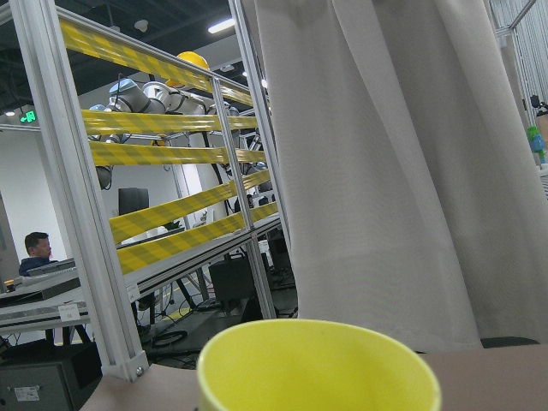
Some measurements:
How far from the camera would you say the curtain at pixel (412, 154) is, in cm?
78.2
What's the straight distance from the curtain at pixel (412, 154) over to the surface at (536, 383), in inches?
22.2
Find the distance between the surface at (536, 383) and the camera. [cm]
27.4
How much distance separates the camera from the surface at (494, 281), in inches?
32.3
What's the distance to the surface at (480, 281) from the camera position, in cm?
83.0
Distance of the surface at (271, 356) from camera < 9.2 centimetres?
No.
